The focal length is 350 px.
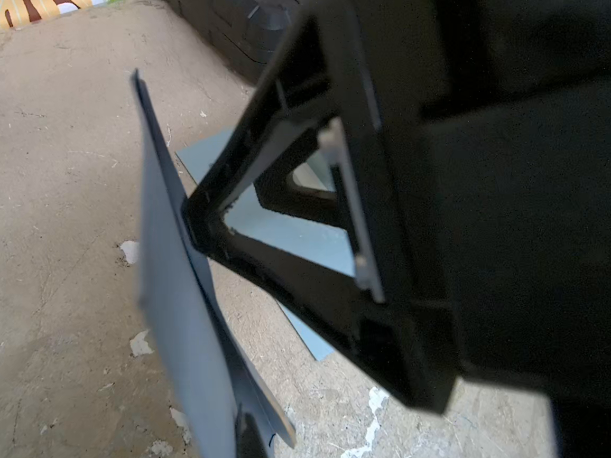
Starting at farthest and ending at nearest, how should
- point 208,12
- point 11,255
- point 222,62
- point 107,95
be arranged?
point 222,62 → point 208,12 → point 107,95 → point 11,255

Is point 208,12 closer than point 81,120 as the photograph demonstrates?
No

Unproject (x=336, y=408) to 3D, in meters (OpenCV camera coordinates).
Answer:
(0.019, 0.117, 0.254)

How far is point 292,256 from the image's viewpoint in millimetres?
92

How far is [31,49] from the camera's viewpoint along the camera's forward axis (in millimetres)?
353

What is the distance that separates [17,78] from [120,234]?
0.222 metres

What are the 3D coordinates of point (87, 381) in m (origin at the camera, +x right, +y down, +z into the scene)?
(-0.146, 0.096, 0.213)

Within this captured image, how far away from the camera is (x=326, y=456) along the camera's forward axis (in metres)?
0.237

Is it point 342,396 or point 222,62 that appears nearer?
point 342,396

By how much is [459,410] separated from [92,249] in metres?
0.299

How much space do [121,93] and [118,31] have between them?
0.109 m

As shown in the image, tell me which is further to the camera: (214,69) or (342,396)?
(214,69)

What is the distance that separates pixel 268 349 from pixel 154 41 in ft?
1.209

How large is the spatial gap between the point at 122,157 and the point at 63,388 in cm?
19.5

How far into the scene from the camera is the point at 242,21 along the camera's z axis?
359mm

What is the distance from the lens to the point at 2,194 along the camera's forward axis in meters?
0.260

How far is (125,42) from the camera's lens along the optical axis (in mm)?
397

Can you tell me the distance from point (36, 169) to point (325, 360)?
29.1cm

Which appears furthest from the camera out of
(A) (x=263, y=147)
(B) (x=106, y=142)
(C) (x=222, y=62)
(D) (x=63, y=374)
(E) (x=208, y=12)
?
(C) (x=222, y=62)

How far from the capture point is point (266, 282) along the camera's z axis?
3.61 inches

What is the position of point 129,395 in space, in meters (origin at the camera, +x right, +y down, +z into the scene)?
(-0.117, 0.104, 0.217)

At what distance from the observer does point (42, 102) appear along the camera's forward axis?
0.320 meters

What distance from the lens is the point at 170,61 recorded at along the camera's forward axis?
39.8 centimetres
